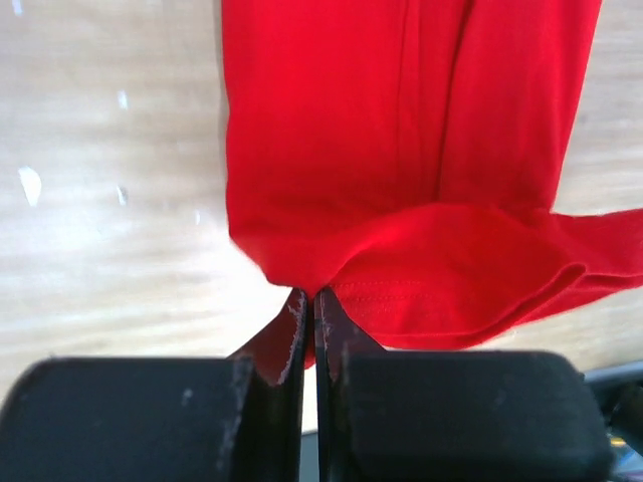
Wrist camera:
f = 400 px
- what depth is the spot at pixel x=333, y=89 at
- 23.3 centimeters or so.
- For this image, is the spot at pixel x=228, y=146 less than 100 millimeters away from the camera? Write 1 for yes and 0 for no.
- 0
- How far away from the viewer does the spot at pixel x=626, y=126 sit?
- Its depth is about 29.8 centimeters.
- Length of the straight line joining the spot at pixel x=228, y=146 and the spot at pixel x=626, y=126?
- Approximately 29.7 centimeters.
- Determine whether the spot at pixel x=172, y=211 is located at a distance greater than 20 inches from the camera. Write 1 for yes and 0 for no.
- 0
